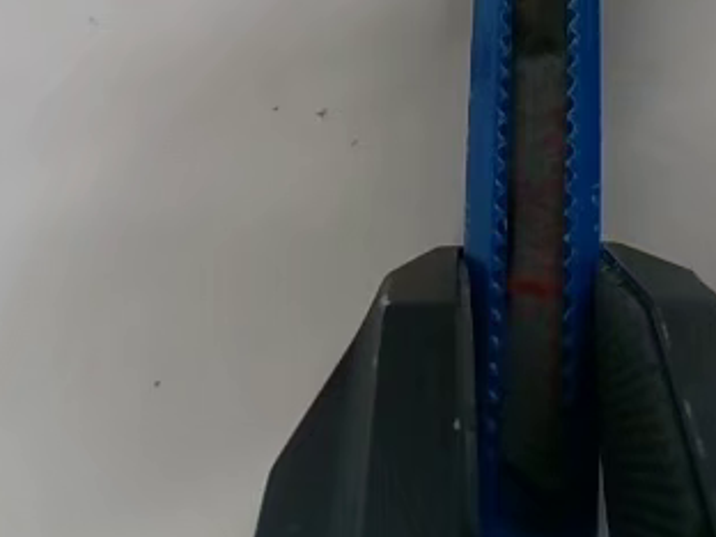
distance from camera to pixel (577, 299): 4 inches
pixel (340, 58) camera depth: 5 inches
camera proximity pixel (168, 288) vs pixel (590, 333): Pixel (590, 333)
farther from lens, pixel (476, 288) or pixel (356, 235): Pixel (356, 235)
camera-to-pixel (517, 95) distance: 4 inches
